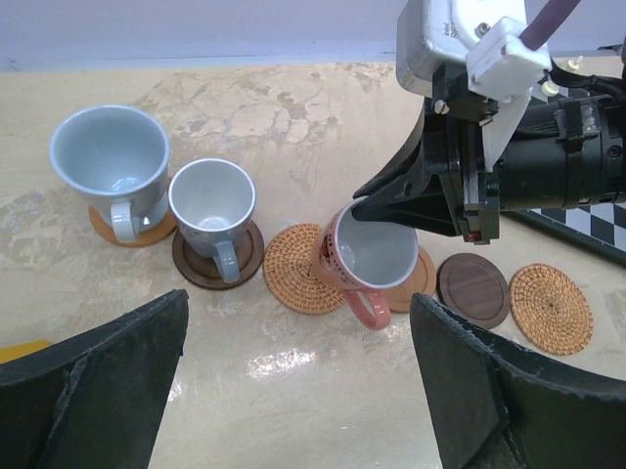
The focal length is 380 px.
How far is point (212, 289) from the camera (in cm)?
36.7
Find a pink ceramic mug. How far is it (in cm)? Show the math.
Location: (366, 258)
Edge pixels: (319, 236), (399, 283)
Apparent span = sqrt((399 - 319)^2 + (283 - 236)^2) = 93 px
Real span: about 7.1 cm
Distance = focal length * real span / apparent span = 380 * 7.1 / 93 = 29.0 cm
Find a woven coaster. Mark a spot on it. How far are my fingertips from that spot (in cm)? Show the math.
Where the fingertips would meet: at (298, 300), depth: about 14.8 cm
Woven coaster: at (551, 310), depth: about 43.7 cm
Forward = object depth - fingertip depth = 43.7 - 14.8 = 28.9 cm
Right of the fingertips: about 27.7 cm
Down from the fingertips: about 6.0 cm
Straight-line distance = sqrt(forward^2 + right^2 + down^2) = sqrt(28.9^2 + 27.7^2 + 6.0^2) = 40.5 cm
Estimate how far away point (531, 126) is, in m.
0.19
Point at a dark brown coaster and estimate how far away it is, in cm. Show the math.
Location: (472, 287)
Edge pixels: (441, 265), (509, 310)
Apparent span = sqrt((509 - 441)^2 + (310 - 265)^2) = 82 px
Real span: about 9.0 cm
Distance = focal length * real span / apparent span = 380 * 9.0 / 82 = 41.7 cm
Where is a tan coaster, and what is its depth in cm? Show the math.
Location: (291, 280)
Edge pixels: (285, 230), (312, 314)
Apparent span = sqrt((312 - 285)^2 + (314 - 230)^2) = 88 px
Real span: about 9.2 cm
Distance = focal length * real span / apparent span = 380 * 9.2 / 88 = 39.7 cm
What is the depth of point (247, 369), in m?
0.34
